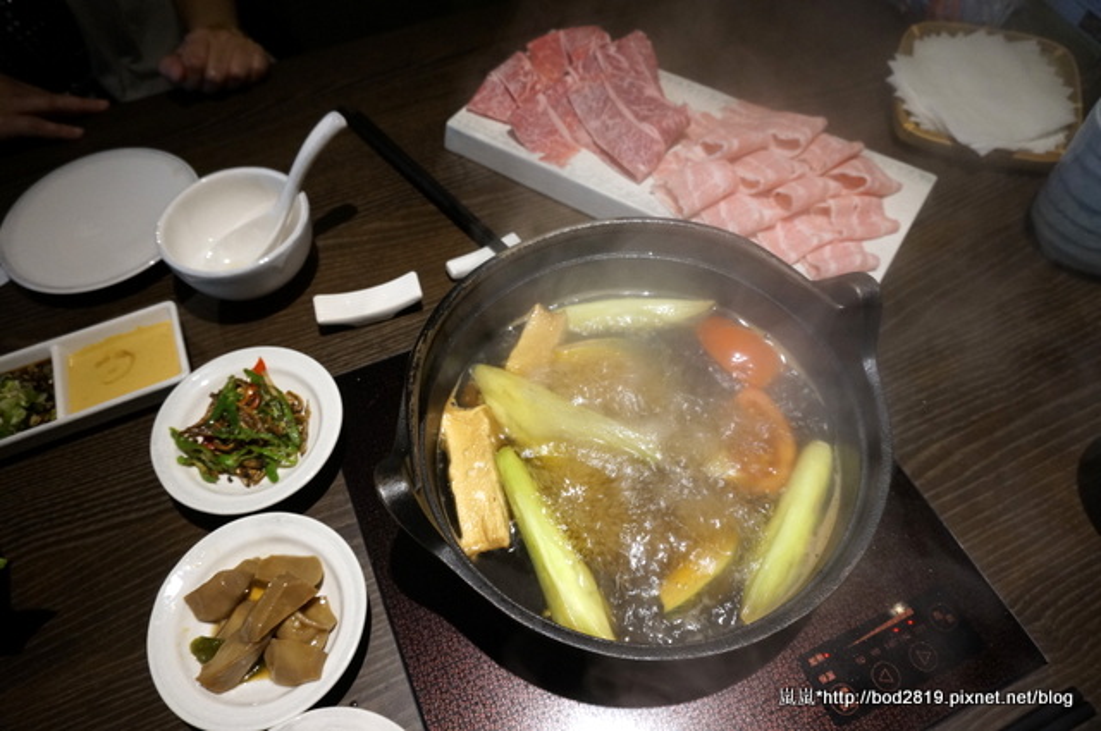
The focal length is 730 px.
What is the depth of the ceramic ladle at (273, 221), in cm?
54.8
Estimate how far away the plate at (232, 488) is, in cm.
47.7
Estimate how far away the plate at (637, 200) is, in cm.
59.7
